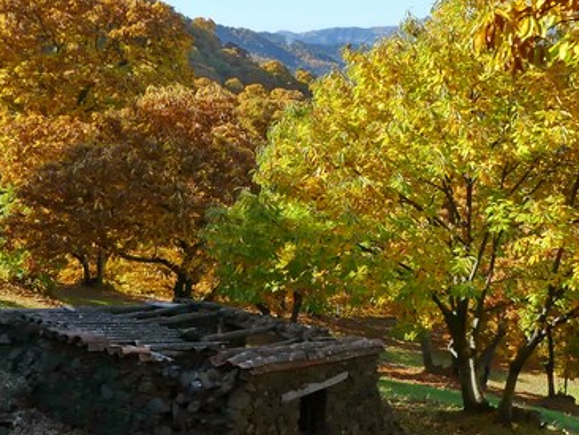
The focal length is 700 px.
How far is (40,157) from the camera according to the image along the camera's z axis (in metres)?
23.3

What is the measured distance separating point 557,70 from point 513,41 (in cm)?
870

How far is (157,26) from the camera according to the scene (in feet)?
119

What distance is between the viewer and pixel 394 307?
16100 millimetres

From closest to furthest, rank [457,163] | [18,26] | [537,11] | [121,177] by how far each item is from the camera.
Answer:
[537,11]
[457,163]
[121,177]
[18,26]

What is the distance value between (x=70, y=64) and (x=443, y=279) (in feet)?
83.1

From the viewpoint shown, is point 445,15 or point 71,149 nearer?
point 445,15

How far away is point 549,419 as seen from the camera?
1906 cm

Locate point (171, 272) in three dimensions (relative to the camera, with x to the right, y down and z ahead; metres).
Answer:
(-4.49, 2.13, 26.97)

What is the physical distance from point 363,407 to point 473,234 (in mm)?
4527

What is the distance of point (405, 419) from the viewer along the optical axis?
1544cm

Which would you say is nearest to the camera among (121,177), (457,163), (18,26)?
(457,163)

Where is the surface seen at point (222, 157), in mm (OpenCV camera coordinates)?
(-2175, -1962, 23027)

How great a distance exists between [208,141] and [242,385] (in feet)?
48.4

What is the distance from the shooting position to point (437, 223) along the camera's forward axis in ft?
47.4

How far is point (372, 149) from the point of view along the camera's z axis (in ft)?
46.3

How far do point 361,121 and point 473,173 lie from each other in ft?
8.79

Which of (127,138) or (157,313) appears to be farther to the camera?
(127,138)

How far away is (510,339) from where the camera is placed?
78.1 feet

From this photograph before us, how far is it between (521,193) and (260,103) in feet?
132

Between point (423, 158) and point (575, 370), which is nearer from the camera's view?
point (423, 158)

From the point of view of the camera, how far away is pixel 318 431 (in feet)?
35.6

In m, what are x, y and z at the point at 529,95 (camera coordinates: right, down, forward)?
(4.44, -2.25, 12.77)
